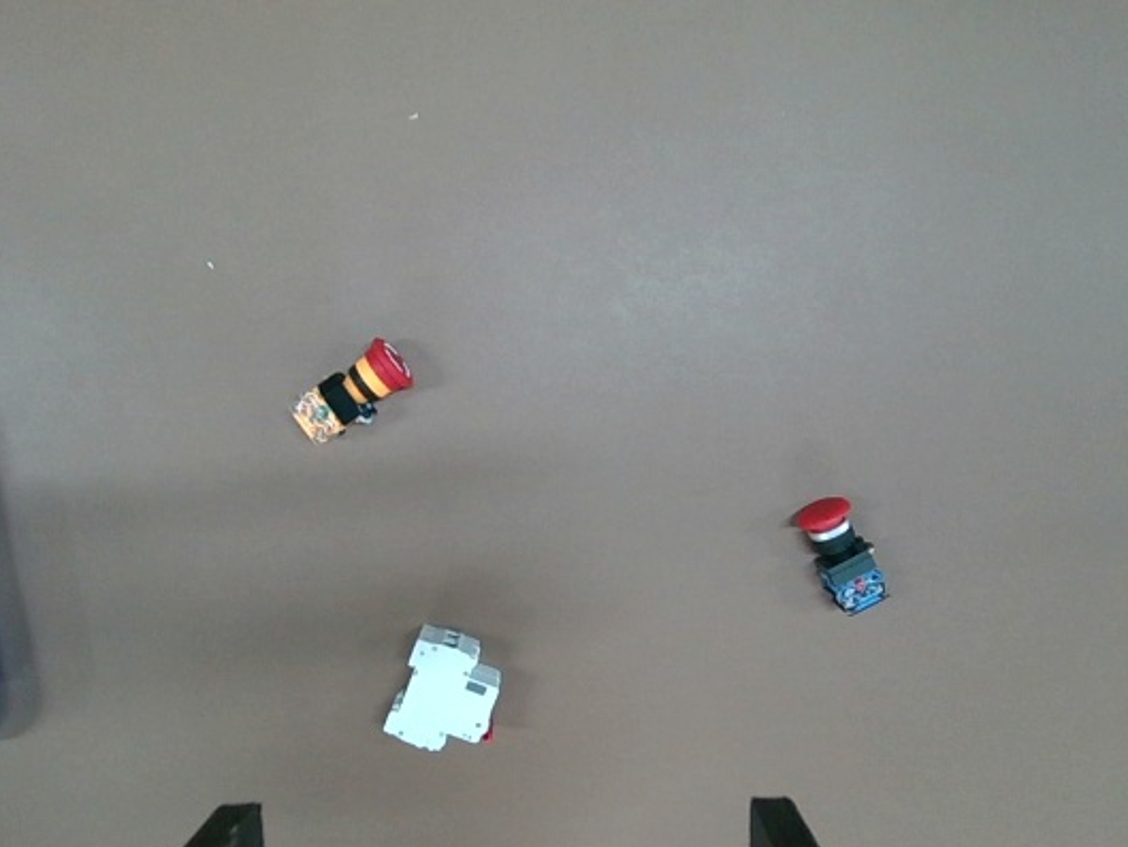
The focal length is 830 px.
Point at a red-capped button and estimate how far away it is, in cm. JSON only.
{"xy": [819, 517], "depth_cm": 56.9}
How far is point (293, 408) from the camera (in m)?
0.567
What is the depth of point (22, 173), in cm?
53.4
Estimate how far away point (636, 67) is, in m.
0.533
